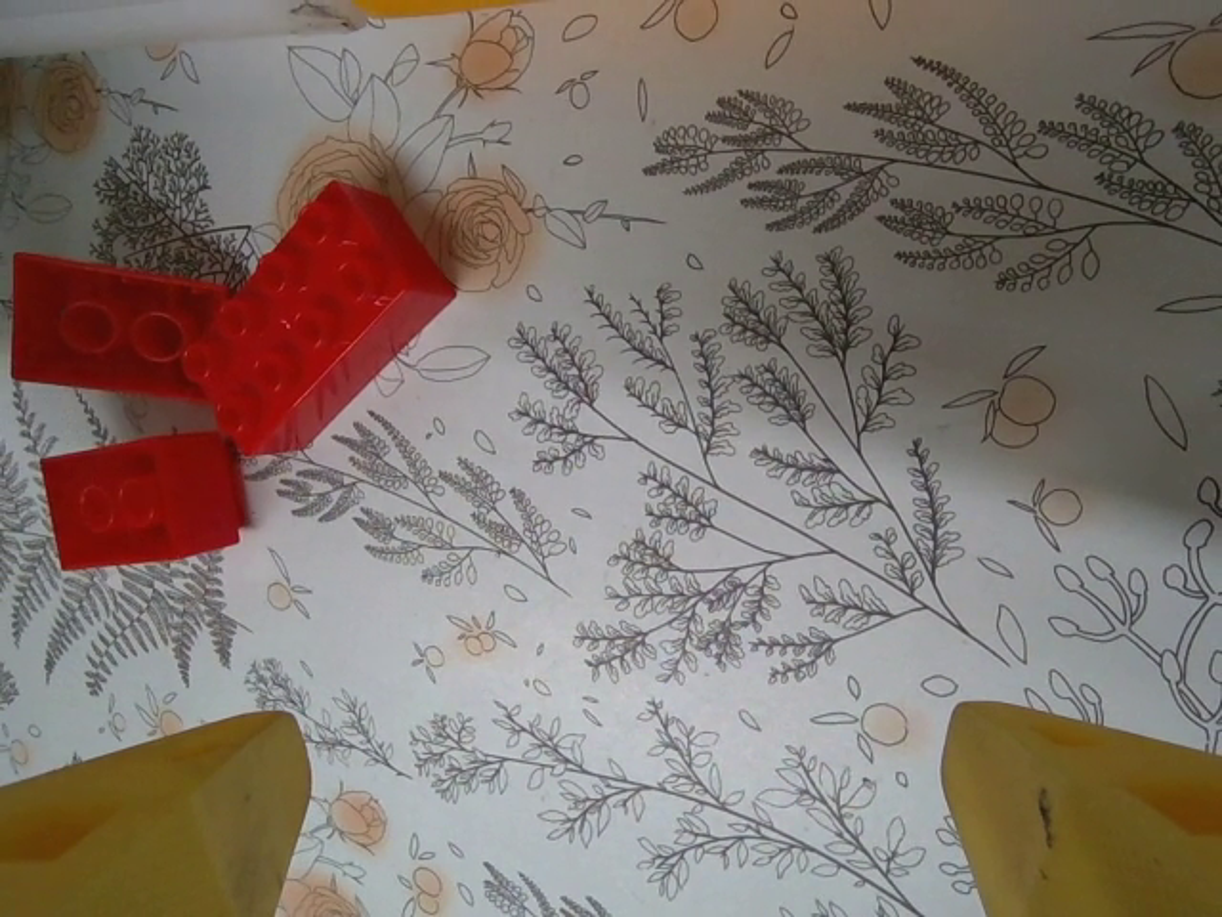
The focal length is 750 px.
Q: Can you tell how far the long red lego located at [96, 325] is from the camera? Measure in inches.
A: 7.5 in
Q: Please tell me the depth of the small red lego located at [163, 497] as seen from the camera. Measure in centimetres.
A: 19.3 cm
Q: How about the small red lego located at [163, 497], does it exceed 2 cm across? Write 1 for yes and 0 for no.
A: 1
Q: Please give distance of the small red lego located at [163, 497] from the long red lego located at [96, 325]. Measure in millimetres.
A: 47 mm
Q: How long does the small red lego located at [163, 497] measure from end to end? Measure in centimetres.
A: 5.3 cm
